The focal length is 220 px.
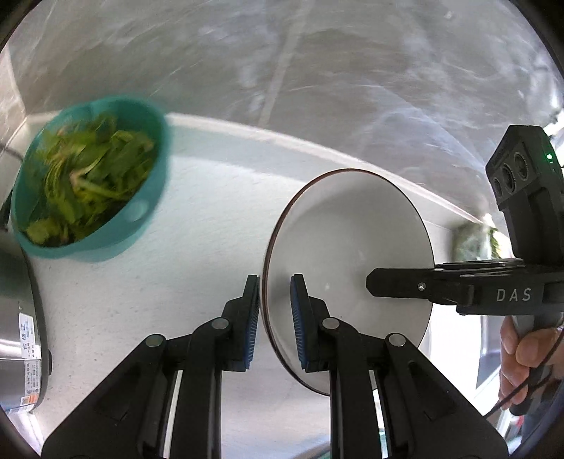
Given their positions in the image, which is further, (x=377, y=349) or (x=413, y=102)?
(x=413, y=102)

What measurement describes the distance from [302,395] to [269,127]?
34.2cm

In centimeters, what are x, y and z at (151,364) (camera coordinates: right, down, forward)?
(-4.2, 4.6, 5.4)

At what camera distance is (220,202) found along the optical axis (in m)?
0.277

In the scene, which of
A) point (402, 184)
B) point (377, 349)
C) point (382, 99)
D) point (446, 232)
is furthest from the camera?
point (446, 232)

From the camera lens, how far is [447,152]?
0.260 meters

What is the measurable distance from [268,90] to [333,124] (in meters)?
0.095

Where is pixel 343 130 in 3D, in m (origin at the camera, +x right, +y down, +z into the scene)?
(0.091, -0.130, 0.263)

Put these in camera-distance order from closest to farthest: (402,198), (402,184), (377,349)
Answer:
(377,349) < (402,198) < (402,184)

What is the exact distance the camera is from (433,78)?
0.528 feet

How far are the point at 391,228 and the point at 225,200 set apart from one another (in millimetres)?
204

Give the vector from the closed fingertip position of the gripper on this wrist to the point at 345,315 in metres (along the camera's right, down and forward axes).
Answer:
(0.055, 0.034, 0.025)

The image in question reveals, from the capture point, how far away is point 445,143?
24.6 cm

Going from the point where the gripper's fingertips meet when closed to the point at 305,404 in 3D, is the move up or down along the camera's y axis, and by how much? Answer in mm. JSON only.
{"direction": "down", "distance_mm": 183}

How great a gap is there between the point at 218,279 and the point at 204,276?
16mm

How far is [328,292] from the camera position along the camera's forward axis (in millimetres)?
157

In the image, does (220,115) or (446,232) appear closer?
(220,115)

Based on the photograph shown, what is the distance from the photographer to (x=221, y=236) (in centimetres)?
26.0

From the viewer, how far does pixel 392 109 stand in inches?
8.65

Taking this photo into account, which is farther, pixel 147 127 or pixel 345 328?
pixel 147 127

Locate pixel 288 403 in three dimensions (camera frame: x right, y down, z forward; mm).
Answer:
(15, 210, 197)

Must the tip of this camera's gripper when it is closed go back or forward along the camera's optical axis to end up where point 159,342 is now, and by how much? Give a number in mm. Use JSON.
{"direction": "back", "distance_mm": 65}

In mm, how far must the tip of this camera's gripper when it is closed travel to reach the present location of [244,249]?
137

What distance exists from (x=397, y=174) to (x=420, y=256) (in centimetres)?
22.2

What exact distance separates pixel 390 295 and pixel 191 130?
0.953ft

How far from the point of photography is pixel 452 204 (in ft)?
1.204

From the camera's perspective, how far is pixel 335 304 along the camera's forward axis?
6.17 inches
